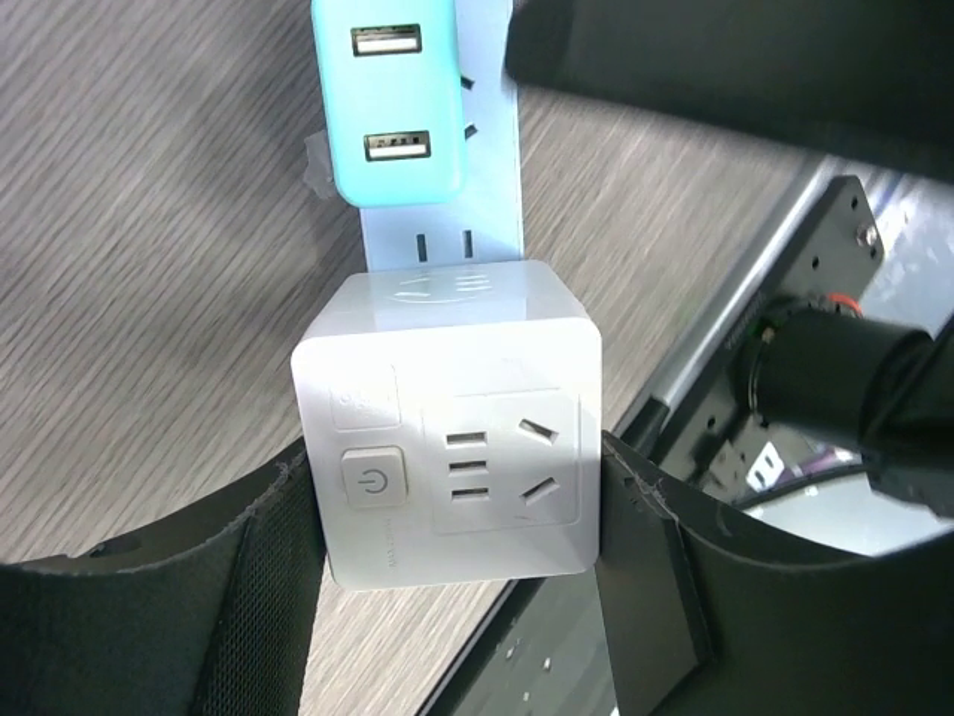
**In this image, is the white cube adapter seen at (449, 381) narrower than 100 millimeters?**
yep

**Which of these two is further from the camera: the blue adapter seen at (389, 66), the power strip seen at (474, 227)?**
power strip

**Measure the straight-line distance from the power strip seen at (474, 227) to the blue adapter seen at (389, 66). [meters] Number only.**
0.050

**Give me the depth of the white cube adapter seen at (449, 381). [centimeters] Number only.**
11.0

